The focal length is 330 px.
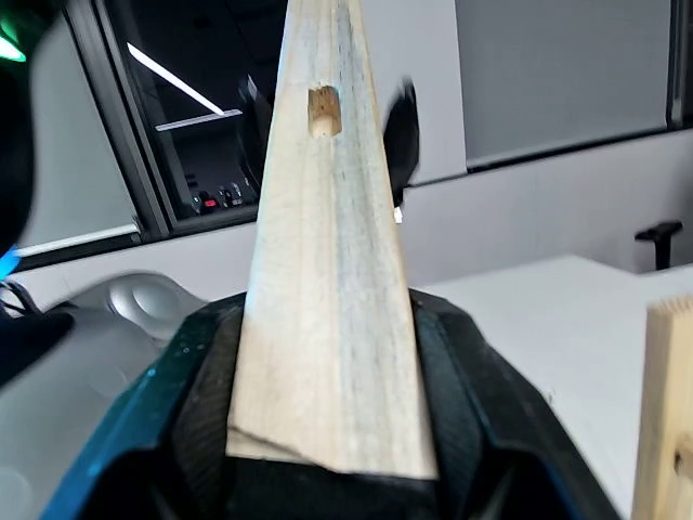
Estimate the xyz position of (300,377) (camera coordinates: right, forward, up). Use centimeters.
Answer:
(-0.9, 7.2, -2.2)

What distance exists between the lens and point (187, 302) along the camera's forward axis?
305mm

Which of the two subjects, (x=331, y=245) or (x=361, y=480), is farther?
(x=331, y=245)

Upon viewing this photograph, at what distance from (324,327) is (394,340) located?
0.016 meters

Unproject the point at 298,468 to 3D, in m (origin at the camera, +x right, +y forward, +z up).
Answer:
(-0.009, 0.065, -0.037)

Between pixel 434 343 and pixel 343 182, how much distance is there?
0.179 ft

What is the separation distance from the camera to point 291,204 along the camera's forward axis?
0.097m

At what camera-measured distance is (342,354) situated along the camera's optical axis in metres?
0.072

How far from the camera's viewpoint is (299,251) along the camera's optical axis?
0.088 m

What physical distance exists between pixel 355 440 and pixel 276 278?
0.139ft

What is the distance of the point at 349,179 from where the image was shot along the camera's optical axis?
0.319 ft

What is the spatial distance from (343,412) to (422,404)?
16 mm

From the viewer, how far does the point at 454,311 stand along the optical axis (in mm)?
72

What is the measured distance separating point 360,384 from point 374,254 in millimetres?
32

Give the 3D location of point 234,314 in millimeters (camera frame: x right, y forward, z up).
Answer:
(-25, 76, -8)

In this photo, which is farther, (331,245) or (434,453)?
(331,245)

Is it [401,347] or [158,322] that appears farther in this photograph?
[158,322]

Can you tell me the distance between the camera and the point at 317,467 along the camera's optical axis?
0.064m

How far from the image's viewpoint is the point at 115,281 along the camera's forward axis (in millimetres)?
273

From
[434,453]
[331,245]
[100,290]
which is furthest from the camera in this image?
[100,290]

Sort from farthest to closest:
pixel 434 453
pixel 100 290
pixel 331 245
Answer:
pixel 100 290, pixel 331 245, pixel 434 453

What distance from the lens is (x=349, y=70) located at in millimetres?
119

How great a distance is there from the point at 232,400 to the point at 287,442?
0.048 ft
